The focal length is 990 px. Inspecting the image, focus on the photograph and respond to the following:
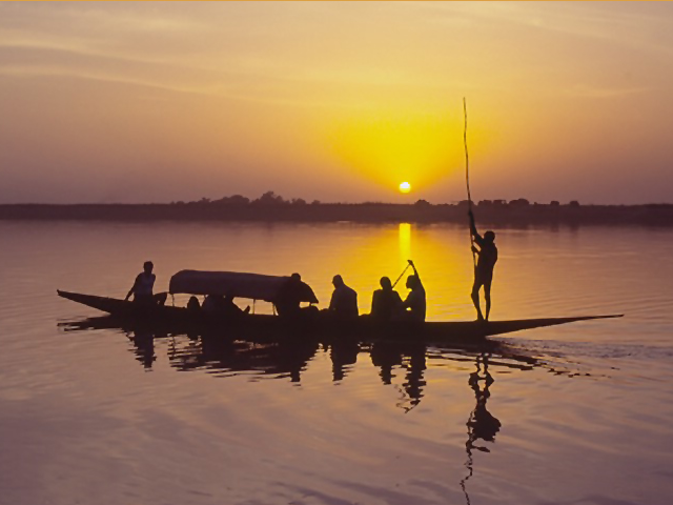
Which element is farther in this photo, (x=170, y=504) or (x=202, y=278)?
(x=202, y=278)

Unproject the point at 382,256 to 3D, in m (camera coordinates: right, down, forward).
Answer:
(3.15, 0.26, 68.18)

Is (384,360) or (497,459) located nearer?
(497,459)

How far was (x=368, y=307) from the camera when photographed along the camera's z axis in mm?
32739

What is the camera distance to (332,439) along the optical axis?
530 inches

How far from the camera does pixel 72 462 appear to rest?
40.9ft

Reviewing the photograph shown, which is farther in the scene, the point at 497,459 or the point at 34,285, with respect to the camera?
the point at 34,285

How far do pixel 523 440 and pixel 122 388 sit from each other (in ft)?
24.4

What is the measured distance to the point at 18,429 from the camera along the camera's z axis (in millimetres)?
14169

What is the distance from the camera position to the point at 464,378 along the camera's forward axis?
1810 centimetres

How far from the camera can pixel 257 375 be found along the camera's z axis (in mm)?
18727

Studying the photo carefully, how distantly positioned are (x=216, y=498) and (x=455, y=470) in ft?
9.57

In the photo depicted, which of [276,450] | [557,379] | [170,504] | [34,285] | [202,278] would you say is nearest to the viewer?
[170,504]

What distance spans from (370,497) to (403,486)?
520 millimetres

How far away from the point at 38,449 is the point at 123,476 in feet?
6.22

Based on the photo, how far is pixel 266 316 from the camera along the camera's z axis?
2387 centimetres

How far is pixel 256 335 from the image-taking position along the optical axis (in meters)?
23.8

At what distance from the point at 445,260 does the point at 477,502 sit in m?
51.9

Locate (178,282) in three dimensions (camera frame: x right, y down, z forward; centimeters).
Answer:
(-423, 80, 2637)

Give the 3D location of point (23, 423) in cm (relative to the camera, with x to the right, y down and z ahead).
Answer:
(-463, 253, 1455)

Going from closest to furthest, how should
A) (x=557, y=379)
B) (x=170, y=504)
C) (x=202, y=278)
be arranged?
(x=170, y=504) → (x=557, y=379) → (x=202, y=278)

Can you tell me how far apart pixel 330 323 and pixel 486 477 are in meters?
11.6

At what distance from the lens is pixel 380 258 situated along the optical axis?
214 ft
